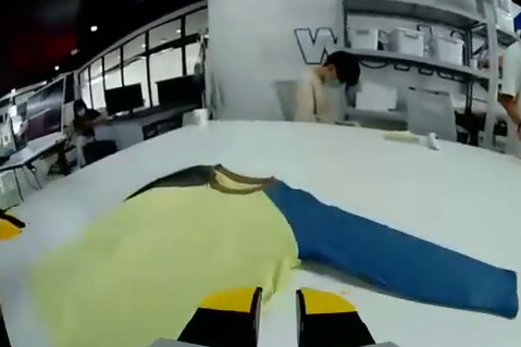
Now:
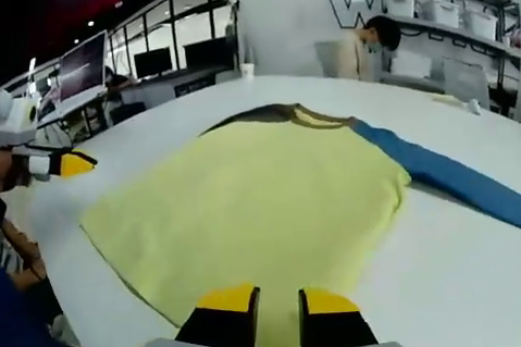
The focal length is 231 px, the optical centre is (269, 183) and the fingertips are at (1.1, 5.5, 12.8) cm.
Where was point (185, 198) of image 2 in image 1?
[92, 271]
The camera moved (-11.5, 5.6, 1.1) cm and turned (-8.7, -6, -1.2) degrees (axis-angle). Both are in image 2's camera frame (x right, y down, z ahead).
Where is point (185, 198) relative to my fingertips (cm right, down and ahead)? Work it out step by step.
In image 1: (92, 271)
Lens distortion: too large to triangulate
Estimated depth ≈ 26.1 cm
Right of the camera ≈ -9.9 cm
Down from the camera ≈ 1.7 cm
From the fingertips = (right, down, depth) - fingertips = (-9.9, 1.7, 26.1) - (1.1, 5.5, 12.8) = (-11.0, -3.8, 13.3) cm
Would closing now pinch that exact spot? no
